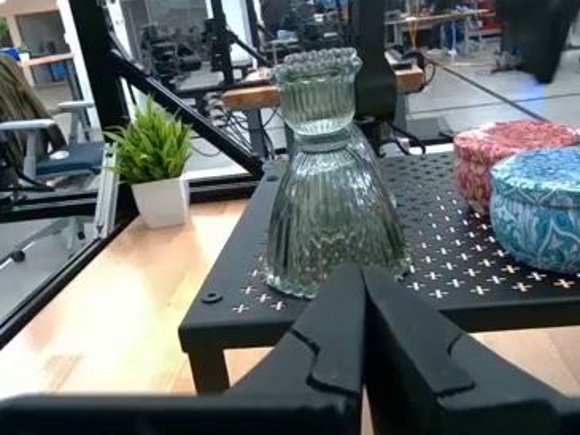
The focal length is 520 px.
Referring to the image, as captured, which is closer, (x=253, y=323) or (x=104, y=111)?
(x=253, y=323)

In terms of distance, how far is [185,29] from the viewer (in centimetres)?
355.0

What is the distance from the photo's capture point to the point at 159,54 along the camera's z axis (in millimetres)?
3476

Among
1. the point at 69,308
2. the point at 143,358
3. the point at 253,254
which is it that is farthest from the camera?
the point at 69,308

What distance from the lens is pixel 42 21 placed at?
387.0 cm

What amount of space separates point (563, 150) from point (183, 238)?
1.662 feet

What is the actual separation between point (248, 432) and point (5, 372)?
467 millimetres

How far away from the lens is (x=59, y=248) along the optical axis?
2.184 feet

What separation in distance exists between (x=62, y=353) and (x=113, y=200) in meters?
0.292

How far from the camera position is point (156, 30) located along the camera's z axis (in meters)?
3.579

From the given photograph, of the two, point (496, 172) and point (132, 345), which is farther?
point (132, 345)

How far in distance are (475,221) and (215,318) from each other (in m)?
0.137

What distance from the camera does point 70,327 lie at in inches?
18.96

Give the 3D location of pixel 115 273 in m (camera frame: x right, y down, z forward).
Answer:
(-0.192, 0.062, 0.583)

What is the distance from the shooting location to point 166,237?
2.192 ft

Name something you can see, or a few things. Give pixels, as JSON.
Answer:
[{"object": "glass holder", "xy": [326, 172]}]

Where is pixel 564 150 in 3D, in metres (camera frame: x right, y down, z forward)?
(0.119, -0.029, 0.217)

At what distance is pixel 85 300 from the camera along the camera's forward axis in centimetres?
53.0
